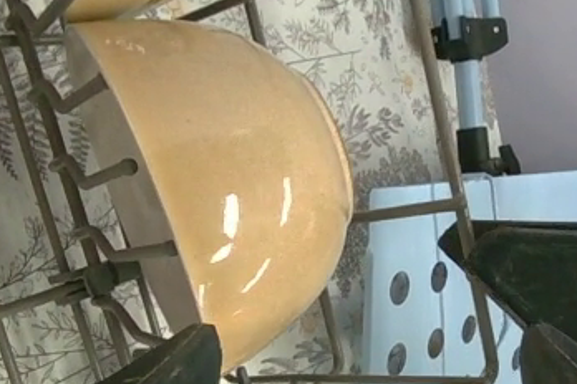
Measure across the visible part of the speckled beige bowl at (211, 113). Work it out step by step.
Actual size ~ 9.4 cm
Edges: (174, 21), (283, 331)
Size in pixels = sqrt((283 - 174)**2 + (331 - 21)**2) = 329 px
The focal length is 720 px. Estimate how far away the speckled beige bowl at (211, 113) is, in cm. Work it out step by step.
Distance from the camera = focal length * actual size / size in pixels = 720 * 9.4 / 329 = 20.6 cm
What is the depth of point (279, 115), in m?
0.203
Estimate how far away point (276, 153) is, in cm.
19.9
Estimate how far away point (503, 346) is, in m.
0.537
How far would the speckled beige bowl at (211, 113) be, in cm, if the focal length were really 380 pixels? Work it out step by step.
Distance from the camera = focal length * actual size / size in pixels = 380 * 9.4 / 329 = 10.9 cm
